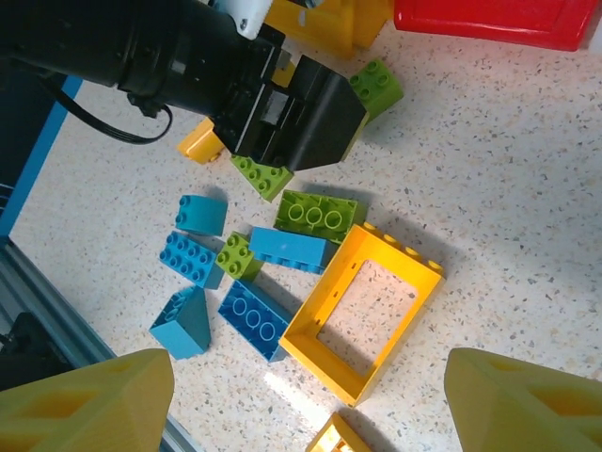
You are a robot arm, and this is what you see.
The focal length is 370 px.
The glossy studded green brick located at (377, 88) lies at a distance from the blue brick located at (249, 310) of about 7.6 in.
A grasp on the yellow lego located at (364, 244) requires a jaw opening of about 2.6 in.
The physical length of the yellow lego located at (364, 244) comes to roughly 3.9 in.
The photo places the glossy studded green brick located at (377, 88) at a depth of 10.8 in.
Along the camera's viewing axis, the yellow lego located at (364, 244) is 10.0 in out.
